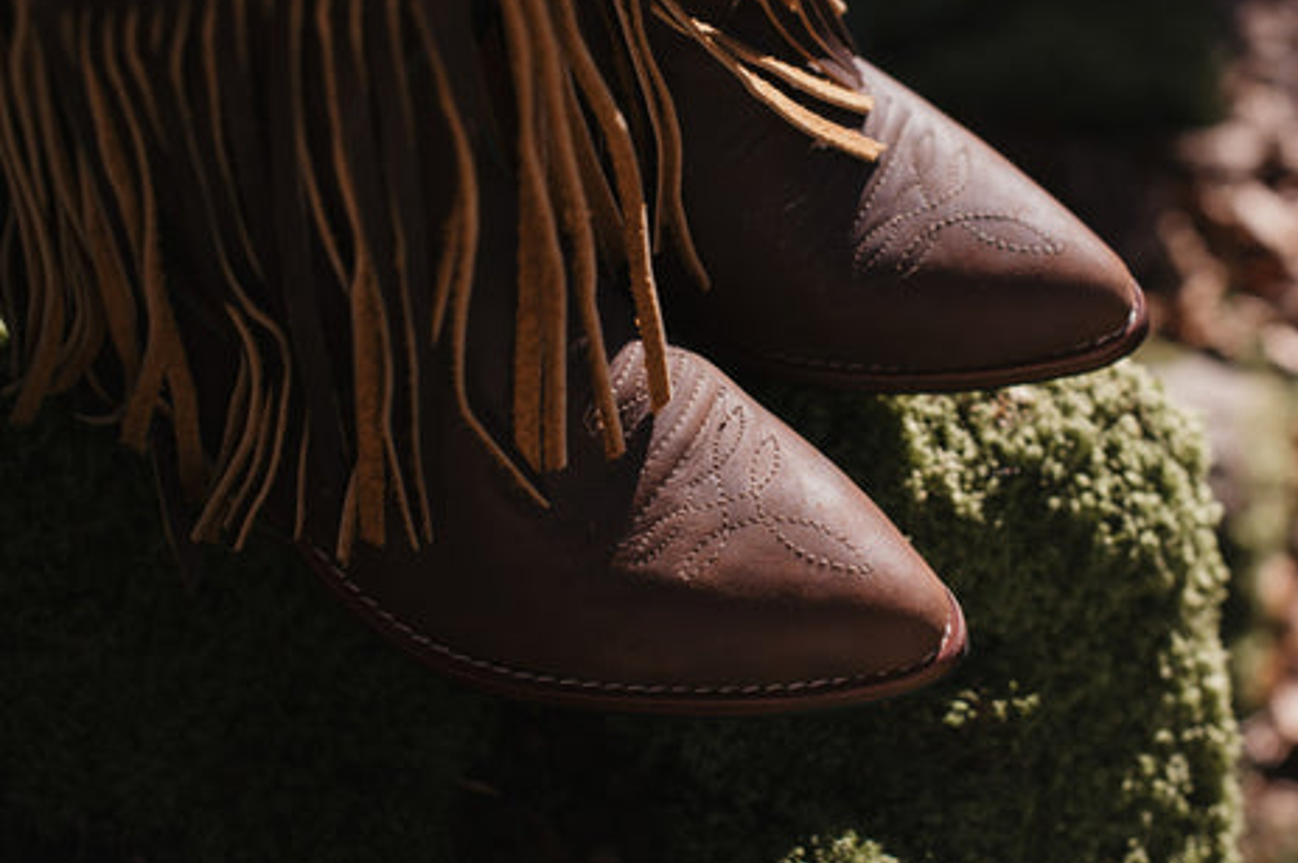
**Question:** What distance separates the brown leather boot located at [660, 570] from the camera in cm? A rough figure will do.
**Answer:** 60

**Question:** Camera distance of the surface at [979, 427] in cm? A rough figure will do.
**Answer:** 73

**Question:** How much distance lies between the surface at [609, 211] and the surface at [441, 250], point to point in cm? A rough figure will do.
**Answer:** 5

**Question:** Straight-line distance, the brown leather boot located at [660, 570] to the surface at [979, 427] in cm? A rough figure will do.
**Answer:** 16

